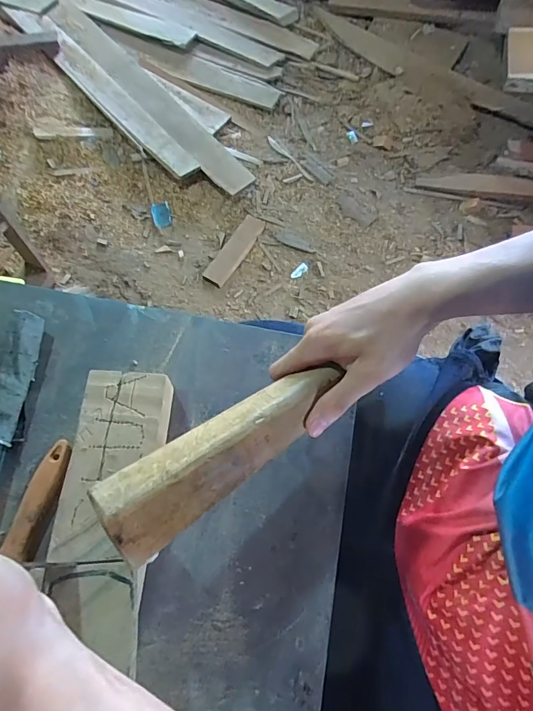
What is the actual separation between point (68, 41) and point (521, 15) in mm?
1817

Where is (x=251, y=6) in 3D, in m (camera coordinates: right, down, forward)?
(-0.068, -1.599, 1.917)

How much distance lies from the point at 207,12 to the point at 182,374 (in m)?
2.15

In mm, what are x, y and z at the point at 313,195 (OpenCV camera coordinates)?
(174, -589, 1531)

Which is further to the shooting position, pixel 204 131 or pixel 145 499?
pixel 204 131

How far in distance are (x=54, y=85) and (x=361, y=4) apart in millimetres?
1358

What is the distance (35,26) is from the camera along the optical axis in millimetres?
1758

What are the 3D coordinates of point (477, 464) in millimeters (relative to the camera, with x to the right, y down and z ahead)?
(193, 100, 374)

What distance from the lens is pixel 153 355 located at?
42.4cm

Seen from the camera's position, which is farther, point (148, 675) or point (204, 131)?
point (204, 131)

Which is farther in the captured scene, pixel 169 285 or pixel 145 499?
pixel 169 285

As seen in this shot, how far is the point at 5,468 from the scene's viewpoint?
0.38 metres

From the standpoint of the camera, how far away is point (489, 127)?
1.63 m

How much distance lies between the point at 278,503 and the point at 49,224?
4.833ft

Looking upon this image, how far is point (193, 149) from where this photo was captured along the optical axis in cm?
154.3

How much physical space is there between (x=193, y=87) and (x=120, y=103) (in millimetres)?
309

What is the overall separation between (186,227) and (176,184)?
191mm

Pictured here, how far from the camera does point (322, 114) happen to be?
1.71 meters

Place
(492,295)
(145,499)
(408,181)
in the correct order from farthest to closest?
(408,181) > (492,295) > (145,499)

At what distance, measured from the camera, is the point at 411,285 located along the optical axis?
1.032ft

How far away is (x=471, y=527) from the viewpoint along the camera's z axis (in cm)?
34.0

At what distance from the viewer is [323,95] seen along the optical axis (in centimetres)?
176.3

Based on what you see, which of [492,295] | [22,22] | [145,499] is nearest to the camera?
[145,499]
